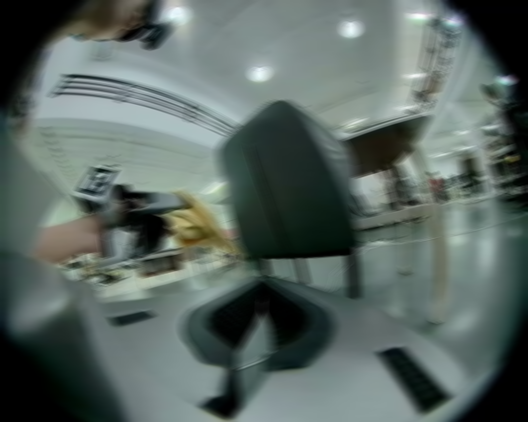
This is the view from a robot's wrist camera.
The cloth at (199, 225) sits 21.9cm from the camera.
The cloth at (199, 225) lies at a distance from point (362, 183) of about 387.1cm.
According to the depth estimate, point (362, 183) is 279.7cm from the camera.
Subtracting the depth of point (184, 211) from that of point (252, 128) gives 10.6cm.
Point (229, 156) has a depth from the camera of 37.8cm.
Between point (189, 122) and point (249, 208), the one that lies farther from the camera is point (189, 122).
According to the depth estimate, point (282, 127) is 26.3cm from the camera.
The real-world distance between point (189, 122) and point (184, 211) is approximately 287.1cm.
